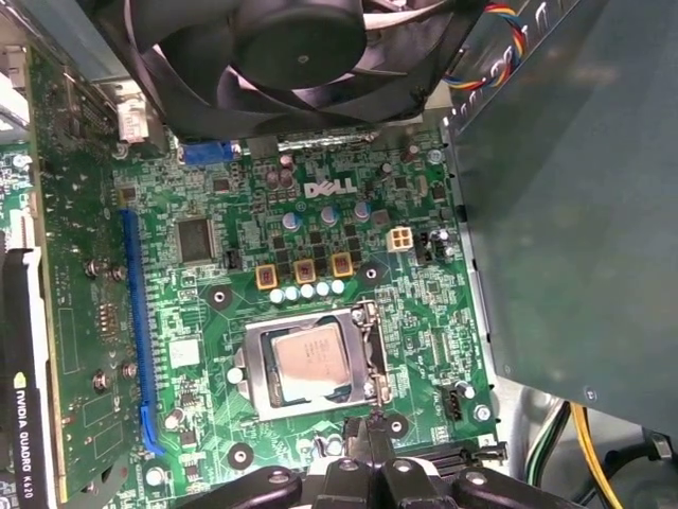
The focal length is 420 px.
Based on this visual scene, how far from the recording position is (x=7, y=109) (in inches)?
6.98

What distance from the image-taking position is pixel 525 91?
0.16 metres

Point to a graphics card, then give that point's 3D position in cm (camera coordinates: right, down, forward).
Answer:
[21, 362], at (-9.7, 3.1, 12.7)

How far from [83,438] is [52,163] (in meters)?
0.09

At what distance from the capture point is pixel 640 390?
0.12 metres

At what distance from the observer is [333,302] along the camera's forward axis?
0.21m

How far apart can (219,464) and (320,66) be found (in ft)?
0.58

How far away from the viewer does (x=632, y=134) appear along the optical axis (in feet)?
0.37

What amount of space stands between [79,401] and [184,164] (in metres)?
0.12

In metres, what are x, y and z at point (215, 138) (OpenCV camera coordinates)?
(-0.046, -0.045, 0.155)

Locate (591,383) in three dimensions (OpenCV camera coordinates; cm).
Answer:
(8.8, 4.3, 14.5)

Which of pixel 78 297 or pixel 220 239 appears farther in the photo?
pixel 220 239

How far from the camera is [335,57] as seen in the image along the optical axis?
0.394ft

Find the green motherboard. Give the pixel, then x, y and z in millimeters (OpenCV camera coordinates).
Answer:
[192,308], at (-71, 23, 202)

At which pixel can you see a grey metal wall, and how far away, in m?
[572, 212], 0.142 m

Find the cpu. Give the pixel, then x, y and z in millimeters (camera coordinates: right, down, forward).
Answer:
[308,362], at (-14, 48, 198)

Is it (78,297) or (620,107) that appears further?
(78,297)

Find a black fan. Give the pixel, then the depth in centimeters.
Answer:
(298, 54), 11.6 centimeters

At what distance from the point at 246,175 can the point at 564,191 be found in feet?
0.47

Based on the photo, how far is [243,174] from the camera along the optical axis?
0.21 m

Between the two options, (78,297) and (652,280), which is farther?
(78,297)

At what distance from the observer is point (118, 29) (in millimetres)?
99
